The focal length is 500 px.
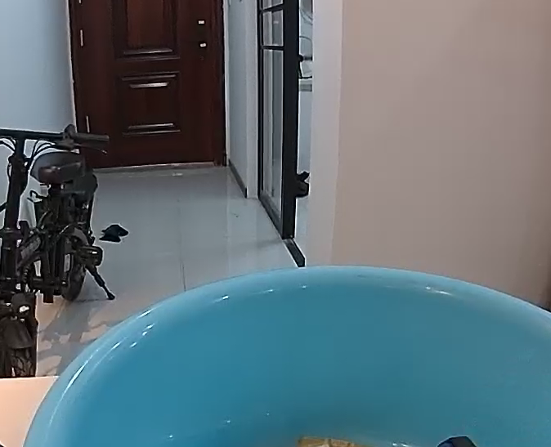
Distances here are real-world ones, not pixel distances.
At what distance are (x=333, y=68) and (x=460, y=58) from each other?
401 mm

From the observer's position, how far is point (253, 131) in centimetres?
324.3

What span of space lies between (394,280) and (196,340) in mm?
134

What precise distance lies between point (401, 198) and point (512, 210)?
1.465 ft

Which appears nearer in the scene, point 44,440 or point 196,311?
point 44,440

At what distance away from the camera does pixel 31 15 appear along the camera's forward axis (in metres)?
2.39

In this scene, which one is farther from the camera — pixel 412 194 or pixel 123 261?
pixel 123 261

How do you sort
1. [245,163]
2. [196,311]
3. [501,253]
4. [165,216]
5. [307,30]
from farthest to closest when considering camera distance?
[245,163]
[165,216]
[307,30]
[501,253]
[196,311]

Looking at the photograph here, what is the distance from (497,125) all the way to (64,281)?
1568 millimetres

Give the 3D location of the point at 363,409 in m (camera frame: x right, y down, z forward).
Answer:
(0.060, 0.121, 0.312)

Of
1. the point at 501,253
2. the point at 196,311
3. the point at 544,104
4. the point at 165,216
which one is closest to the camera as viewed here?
the point at 196,311

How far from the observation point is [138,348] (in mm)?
246

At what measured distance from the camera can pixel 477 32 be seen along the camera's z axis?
1.40 meters

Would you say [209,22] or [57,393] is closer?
[57,393]

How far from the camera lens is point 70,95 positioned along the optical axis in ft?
11.48

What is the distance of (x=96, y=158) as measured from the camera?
383.7cm

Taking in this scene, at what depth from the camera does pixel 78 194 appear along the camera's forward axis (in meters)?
1.75

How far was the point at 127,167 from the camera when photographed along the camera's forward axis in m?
3.91

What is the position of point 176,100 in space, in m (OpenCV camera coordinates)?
(-0.750, -0.968, 3.787)

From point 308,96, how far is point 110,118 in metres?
1.92

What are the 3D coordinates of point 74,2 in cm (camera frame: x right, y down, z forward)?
(-145.8, -174.0, 336.3)

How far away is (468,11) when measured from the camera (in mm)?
1372

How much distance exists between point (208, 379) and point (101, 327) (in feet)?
5.56
